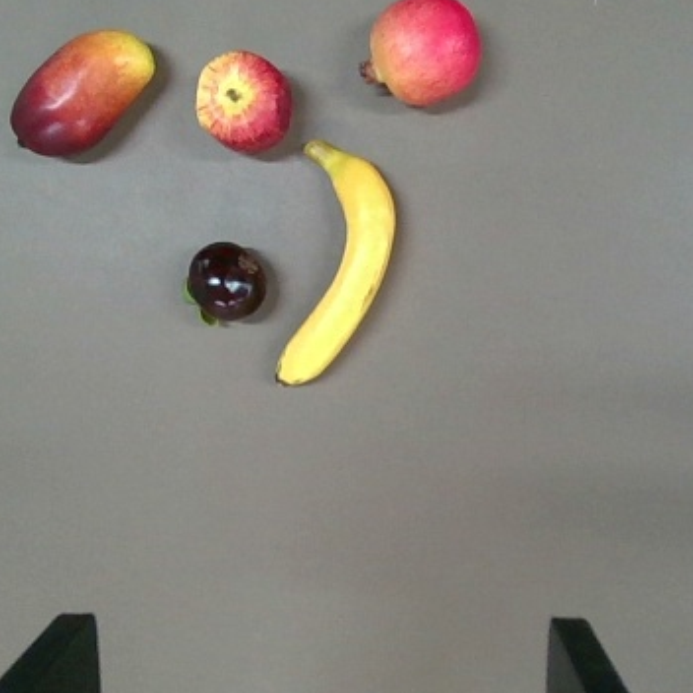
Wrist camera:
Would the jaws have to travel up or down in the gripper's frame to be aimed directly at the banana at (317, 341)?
Move up.
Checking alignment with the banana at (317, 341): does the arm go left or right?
Left, judging by the image.
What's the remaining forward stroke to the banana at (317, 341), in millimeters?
About 429mm.
